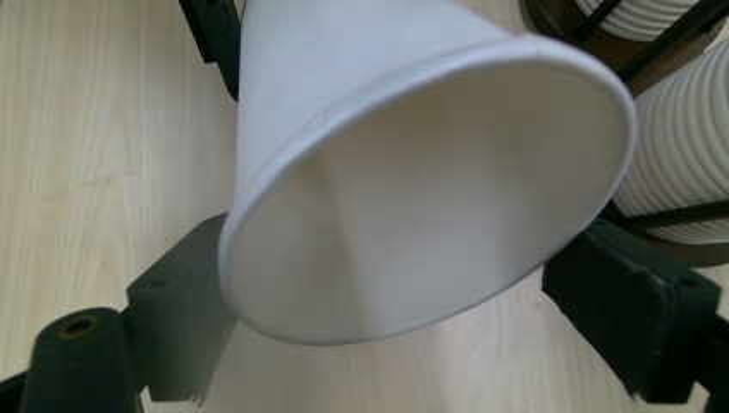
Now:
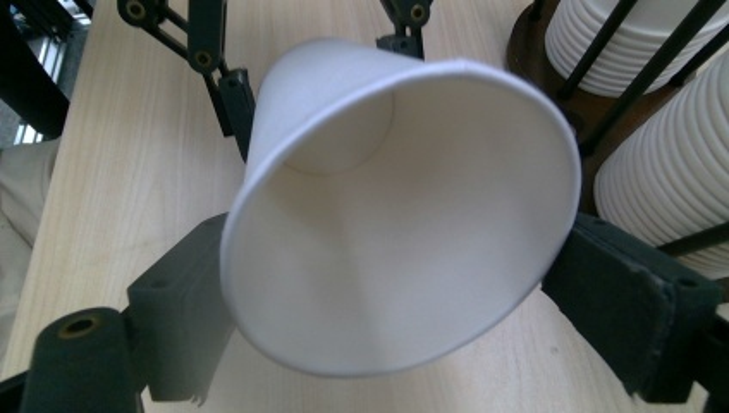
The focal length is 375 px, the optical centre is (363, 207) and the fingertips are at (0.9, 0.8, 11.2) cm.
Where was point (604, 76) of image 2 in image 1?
[632, 16]
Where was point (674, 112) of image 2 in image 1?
[715, 67]
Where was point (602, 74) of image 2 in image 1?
[630, 13]
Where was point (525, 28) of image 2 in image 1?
out of view
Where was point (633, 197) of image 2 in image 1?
[644, 157]
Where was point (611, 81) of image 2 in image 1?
[639, 22]
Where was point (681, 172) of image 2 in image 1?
[707, 135]
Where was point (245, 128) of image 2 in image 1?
[229, 57]
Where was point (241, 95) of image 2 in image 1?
[223, 15]
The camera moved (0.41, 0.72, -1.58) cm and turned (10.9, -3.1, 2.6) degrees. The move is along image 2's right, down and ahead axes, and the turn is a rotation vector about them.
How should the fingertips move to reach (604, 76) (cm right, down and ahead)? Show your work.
Same point in image 1: (632, 16)
Lens distortion: small
With the camera's turn undone = (632, 16) rotated by (-10.9, 3.1, -2.6) degrees = (634, 82)
Parallax in x = 634 - 604 = 30 px
Pixels from centre = 634 - 363 = 271 px
Depth = (focal length * move right - pixels from centre * move ahead) / parallax = (375 * 0.41 - 271 * (-1.58)) / 30 = (153.75 - (-428.18)) / 30 = 581.93 / 30 = 19.4 cm
Right of the camera = (x - centre x) * depth / focal length = (604 - 363) * 19.4 / 375 = 12.5 cm
Down from the camera = (y - centre y) * depth / focal length = (76 - 207) * 19.4 / 375 = -6.8 cm
From the fingertips = (right, down, depth) - fingertips = (12.5, -6.8, 19.4) - (0.9, 0.8, 11.2) = (11.6, -7.6, 8.2) cm
If I closed now, would that point be between the fingertips? no
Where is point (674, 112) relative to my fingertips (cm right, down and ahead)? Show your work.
Same point in image 1: (715, 67)
Lens distortion: small
With the camera's turn undone = (715, 67) rotated by (-10.9, 3.1, -2.6) degrees = (728, 123)
Parallax in x = 728 - 674 = 54 px
Pixels from centre = 728 - 363 = 365 px
Depth = (focal length * move right - pixels from centre * move ahead) / parallax = (375 * 0.41 - 365 * (-1.58)) / 54 = (153.75 - (-576.7)) / 54 = 730.45 / 54 = 13.5 cm
Right of the camera ≈ 11.4 cm
Down from the camera ≈ -3.4 cm
From the fingertips = (right, down, depth) - fingertips = (11.4, -3.4, 13.5) - (0.9, 0.8, 11.2) = (10.5, -4.2, 2.3) cm
If I closed now, would that point be between the fingertips? no
